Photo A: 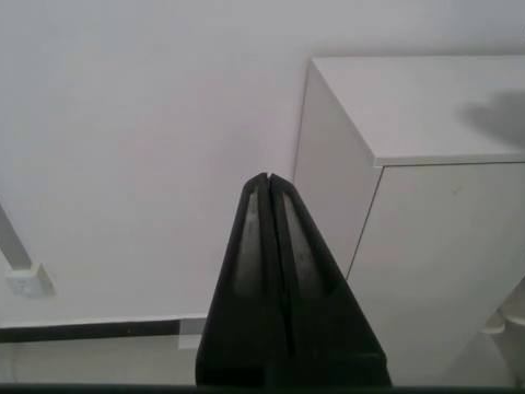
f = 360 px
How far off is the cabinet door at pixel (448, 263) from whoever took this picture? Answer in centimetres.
approximately 42.4 centimetres
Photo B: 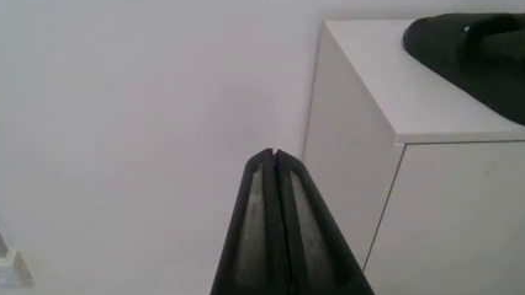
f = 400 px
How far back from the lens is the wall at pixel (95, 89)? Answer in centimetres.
approximately 56.0 centimetres
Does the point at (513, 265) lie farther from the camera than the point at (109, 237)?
no
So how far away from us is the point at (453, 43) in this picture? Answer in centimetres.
approximately 40.7 centimetres
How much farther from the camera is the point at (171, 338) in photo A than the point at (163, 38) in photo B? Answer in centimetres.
41.2 centimetres
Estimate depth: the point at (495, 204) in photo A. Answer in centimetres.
approximately 37.0 centimetres
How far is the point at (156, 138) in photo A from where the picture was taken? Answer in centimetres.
approximately 58.3 centimetres
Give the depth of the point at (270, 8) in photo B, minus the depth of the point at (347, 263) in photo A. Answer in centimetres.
13.2 centimetres
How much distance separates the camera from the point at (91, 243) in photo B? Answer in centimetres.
approximately 73.3 centimetres
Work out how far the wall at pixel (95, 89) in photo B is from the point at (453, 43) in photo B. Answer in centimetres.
approximately 44.5 centimetres
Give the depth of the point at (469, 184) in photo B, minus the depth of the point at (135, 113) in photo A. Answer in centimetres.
-20.5 centimetres
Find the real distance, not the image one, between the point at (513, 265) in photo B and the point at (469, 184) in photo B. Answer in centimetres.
approximately 16.8 centimetres
